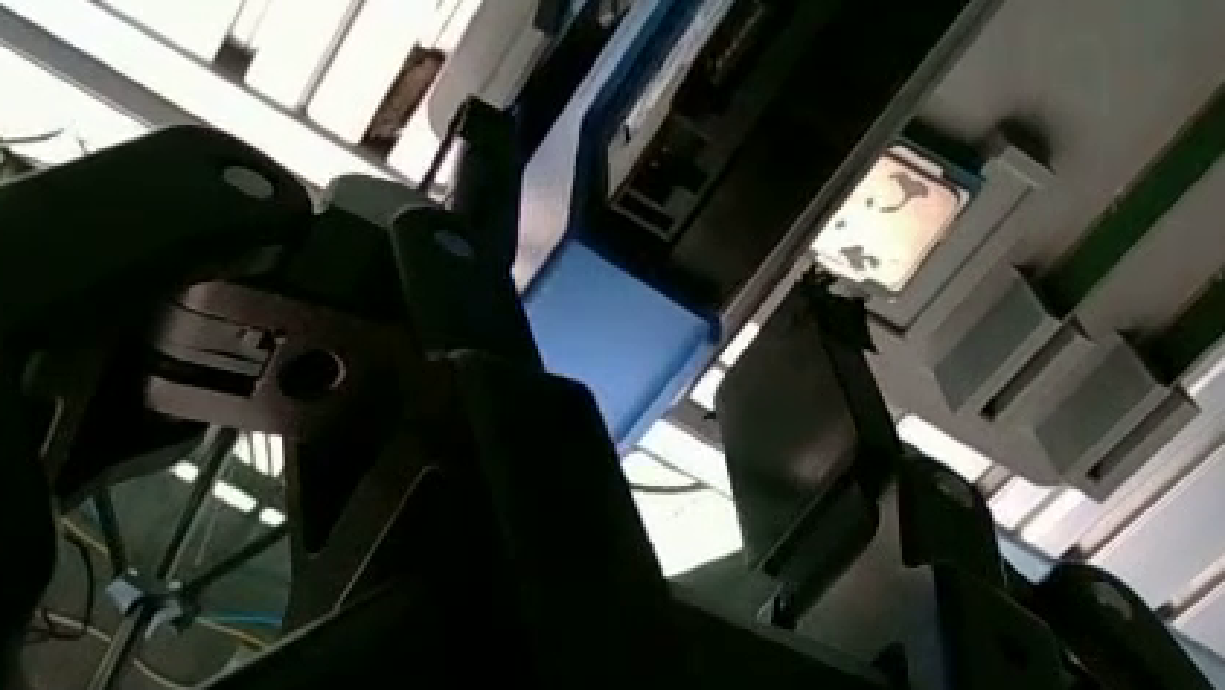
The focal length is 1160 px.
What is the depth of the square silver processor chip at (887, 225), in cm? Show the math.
Real size ≈ 3.4 cm
Edge pixels: (847, 278), (936, 163)
Size in the image = sqrt((936 - 847)^2 + (278 - 163)^2) = 145 px
Depth = focal length * real size / size in the image = 1160 * 3.4 / 145 = 27.2 cm
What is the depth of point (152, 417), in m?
0.098
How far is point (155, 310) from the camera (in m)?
0.096
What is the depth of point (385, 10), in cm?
27.2
